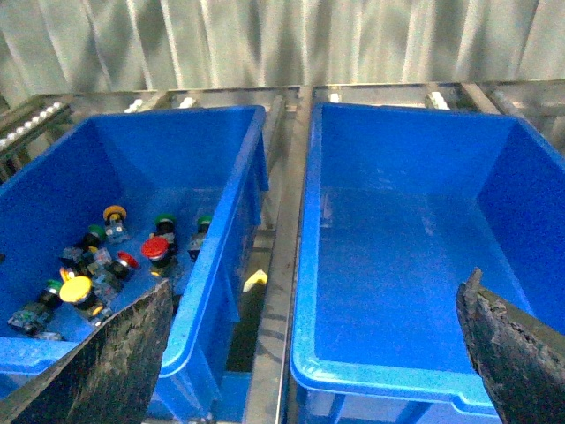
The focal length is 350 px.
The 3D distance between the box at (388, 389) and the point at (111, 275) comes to 43.1cm.
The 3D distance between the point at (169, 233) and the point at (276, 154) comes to 37.6cm.
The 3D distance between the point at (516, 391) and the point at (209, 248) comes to 30.3cm.
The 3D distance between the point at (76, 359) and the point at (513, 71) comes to 132.4cm.
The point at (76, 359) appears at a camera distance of 7.0cm.
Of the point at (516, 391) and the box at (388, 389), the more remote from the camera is the box at (388, 389).
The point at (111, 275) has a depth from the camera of 52.1cm.
